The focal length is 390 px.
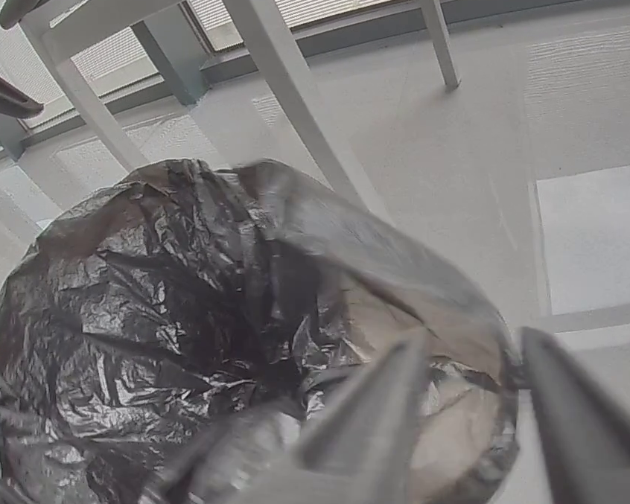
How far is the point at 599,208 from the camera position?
14.02 inches

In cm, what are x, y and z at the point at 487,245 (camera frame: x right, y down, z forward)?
(19.2, -0.1, 41.7)

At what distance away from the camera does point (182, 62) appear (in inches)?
40.94

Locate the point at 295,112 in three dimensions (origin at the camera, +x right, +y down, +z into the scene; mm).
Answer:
(-19, -106, 298)

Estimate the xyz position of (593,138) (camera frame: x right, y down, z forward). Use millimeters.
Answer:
(360, -135, 401)

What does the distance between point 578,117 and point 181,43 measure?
41.55 inches

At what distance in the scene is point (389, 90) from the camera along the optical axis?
0.684 metres

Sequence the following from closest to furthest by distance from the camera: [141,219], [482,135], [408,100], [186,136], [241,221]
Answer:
[241,221] < [141,219] < [482,135] < [408,100] < [186,136]

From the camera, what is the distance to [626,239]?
321mm

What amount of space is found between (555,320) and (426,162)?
29.5cm

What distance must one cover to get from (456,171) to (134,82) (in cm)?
125.7

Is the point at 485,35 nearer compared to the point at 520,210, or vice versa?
the point at 520,210

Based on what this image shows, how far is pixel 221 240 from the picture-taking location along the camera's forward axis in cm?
24.3

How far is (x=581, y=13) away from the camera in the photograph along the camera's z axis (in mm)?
538

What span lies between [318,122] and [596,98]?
0.437 m

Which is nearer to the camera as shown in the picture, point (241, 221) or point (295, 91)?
point (241, 221)

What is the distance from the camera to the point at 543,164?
0.427 meters

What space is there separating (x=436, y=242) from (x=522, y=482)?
27.5 centimetres

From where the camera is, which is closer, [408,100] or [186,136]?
[408,100]

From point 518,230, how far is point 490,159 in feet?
0.417

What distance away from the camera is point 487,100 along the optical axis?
0.541 meters

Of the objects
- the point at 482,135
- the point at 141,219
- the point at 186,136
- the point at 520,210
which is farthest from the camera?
the point at 186,136

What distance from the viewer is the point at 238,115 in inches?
35.73
